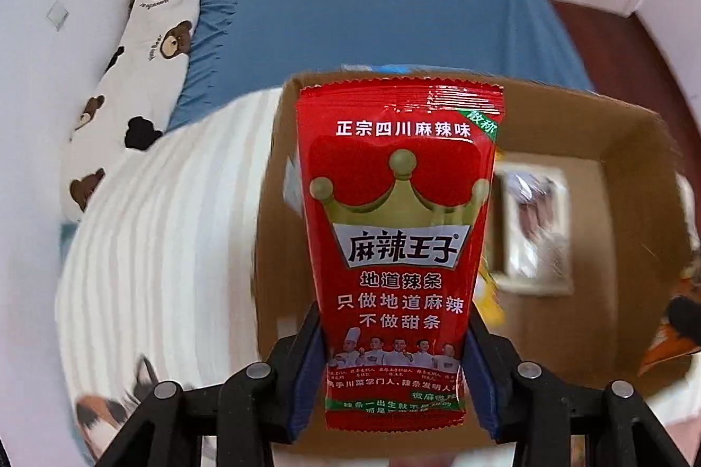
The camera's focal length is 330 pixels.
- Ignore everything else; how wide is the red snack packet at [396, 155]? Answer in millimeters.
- approximately 48 mm
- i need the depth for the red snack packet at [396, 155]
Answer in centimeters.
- approximately 7.9 cm
